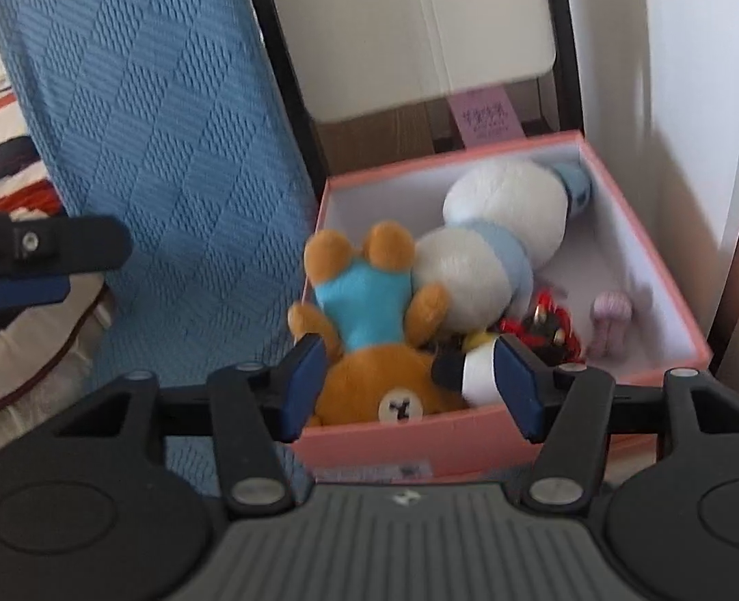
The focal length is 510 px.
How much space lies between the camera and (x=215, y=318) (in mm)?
628

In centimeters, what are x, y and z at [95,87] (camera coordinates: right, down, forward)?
(-31.2, -22.6, 47.4)

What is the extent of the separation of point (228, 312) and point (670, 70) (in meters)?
0.59

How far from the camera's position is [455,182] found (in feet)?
1.78

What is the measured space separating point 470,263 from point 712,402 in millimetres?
346

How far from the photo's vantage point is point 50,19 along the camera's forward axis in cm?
42.4

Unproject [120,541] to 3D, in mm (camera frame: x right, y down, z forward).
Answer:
(-30, 29, 51)

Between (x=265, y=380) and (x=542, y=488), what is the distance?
61 mm

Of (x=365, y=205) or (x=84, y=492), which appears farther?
(x=365, y=205)

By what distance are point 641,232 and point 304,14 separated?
39.4 centimetres

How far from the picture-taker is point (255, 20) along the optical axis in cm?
43.6

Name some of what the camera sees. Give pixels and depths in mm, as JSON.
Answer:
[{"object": "blue quilted cushion", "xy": [162, 96], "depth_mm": 475}, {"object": "small purple box", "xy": [483, 119], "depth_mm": 1188}, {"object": "small pink toy", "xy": [613, 321], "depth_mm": 424}, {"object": "open pink box", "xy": [401, 451], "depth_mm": 325}, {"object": "blue shirt", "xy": [364, 311], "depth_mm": 400}]

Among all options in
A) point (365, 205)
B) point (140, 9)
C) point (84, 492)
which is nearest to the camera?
point (84, 492)

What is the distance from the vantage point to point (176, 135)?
505mm

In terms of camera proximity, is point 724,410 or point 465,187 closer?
point 724,410

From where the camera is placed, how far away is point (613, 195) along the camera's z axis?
1.396 ft

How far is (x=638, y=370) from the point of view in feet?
1.35

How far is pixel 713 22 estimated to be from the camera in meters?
0.29
